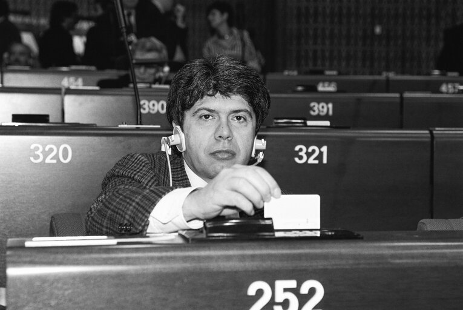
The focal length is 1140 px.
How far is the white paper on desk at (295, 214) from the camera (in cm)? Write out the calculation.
Opposite edges: (263, 211), (320, 211)
Physical size ≈ 8.0 cm
Size in pixels = 320 - 263 = 57 px
Distance = focal length × physical size / size in pixels = 1140 × 8.0 / 57 = 160.0 cm
